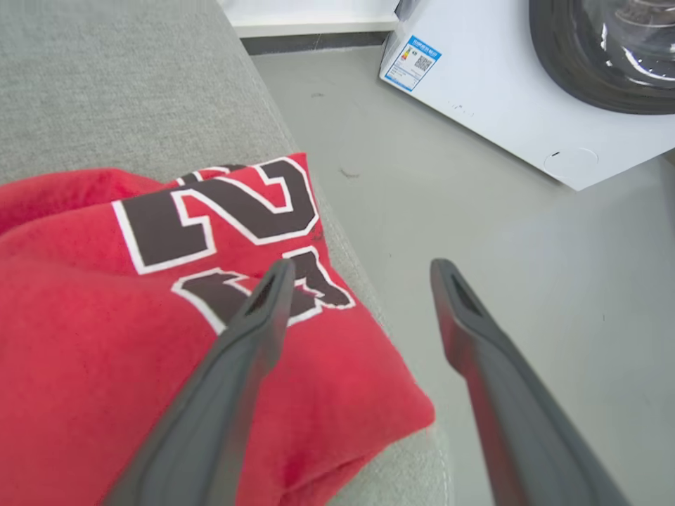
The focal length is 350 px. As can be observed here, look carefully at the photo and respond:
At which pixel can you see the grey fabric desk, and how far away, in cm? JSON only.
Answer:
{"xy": [85, 84], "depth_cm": 15.3}

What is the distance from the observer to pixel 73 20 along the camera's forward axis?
0.16 metres

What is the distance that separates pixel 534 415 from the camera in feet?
0.20

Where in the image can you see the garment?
[49,316]

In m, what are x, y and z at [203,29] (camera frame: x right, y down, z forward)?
(-0.076, -0.127, 0.196)

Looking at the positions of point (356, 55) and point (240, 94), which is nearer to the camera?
point (240, 94)

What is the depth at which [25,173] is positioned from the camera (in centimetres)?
13.1

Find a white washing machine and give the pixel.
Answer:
[484, 91]

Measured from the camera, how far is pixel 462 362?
80 millimetres

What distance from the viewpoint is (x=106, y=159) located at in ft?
0.48

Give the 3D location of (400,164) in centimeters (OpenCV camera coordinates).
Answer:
(11.5, -16.1, 62.2)

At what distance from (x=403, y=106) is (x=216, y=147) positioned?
0.59 m

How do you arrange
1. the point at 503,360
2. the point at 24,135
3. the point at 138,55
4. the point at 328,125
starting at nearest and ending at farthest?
the point at 503,360 < the point at 24,135 < the point at 138,55 < the point at 328,125

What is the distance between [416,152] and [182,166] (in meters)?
0.55

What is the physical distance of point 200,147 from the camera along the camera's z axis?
0.547 ft

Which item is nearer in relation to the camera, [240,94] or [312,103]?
[240,94]

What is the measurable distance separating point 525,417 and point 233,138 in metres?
0.17

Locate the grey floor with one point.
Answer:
(541, 282)

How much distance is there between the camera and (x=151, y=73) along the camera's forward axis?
0.558ft

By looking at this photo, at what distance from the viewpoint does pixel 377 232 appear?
56.4 cm
